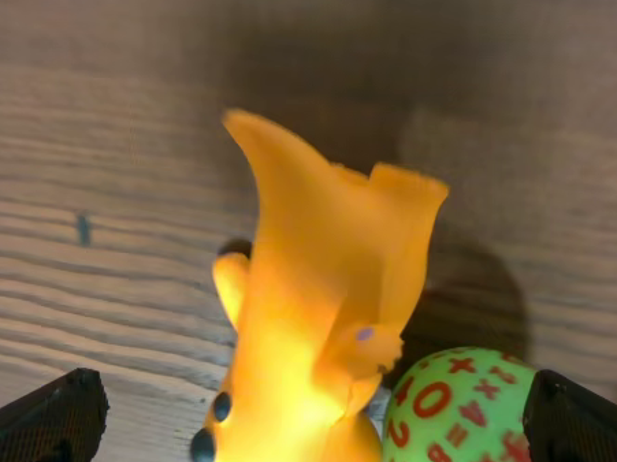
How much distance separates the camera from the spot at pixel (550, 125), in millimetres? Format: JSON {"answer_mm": 191}
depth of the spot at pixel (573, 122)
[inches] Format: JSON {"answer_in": 7.5}
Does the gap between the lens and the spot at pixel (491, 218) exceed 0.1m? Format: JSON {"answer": true}
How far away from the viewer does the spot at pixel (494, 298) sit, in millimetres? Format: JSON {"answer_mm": 196}
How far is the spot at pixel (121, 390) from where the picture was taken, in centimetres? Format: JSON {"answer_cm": 21.4}
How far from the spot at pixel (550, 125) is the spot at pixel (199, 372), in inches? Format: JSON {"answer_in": 7.6}
